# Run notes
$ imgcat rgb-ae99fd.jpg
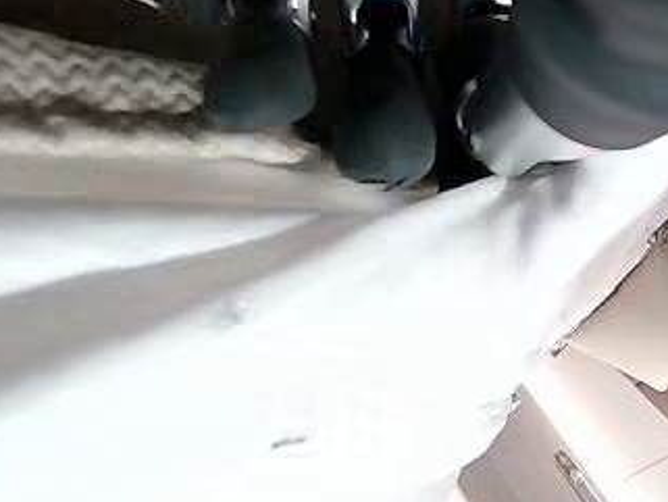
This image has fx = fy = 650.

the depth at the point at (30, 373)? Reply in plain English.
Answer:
Roughly 14.3 cm from the viewpoint.
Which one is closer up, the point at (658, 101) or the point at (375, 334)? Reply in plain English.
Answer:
The point at (658, 101) is in front.
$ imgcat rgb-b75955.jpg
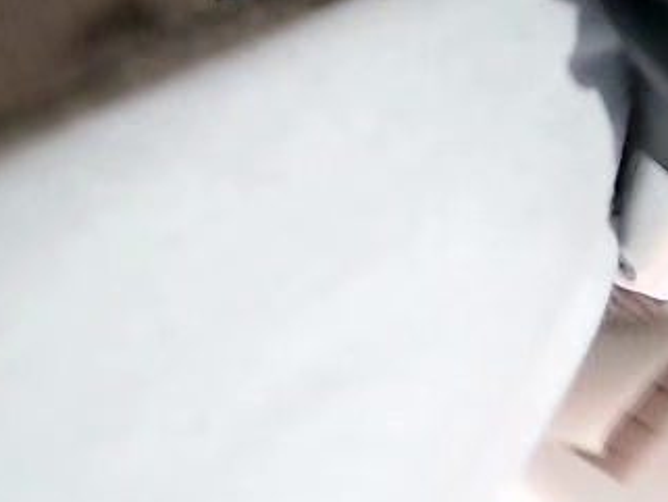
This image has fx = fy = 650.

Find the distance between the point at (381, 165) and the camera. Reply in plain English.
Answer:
I'd estimate 10.4 cm.
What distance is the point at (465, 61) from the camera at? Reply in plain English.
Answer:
Roughly 10.3 cm from the viewpoint.
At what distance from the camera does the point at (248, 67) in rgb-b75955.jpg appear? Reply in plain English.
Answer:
I'd say 8.4 cm.
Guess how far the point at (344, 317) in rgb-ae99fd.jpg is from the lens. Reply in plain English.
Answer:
About 16.3 cm.
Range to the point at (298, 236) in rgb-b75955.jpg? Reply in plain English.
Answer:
I'd estimate 10.1 cm.
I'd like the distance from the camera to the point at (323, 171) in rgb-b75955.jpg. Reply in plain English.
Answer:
I'd estimate 9.8 cm.
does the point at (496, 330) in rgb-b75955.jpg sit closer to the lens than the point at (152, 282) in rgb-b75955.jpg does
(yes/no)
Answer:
No.
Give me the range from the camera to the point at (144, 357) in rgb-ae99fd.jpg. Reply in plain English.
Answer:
That's 15.1 cm.
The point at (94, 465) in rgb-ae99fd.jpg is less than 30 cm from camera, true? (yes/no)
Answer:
Yes.
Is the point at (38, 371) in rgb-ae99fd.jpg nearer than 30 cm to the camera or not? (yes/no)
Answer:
Yes.
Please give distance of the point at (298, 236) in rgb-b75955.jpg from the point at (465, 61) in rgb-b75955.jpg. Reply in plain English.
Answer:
About 3.9 cm.
